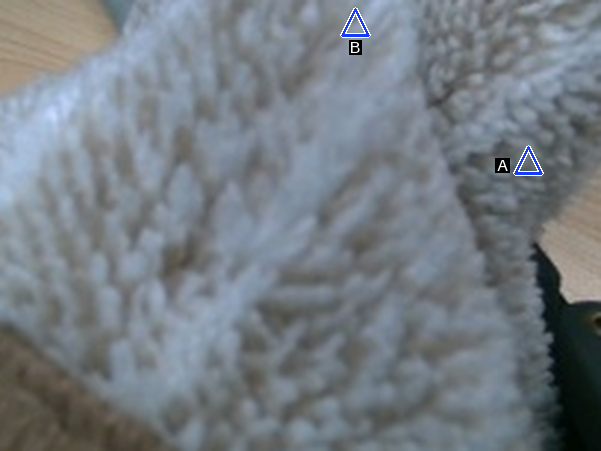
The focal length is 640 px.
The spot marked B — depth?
6.5 centimeters
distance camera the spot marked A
7.3 centimeters
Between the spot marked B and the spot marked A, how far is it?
2.6 centimeters
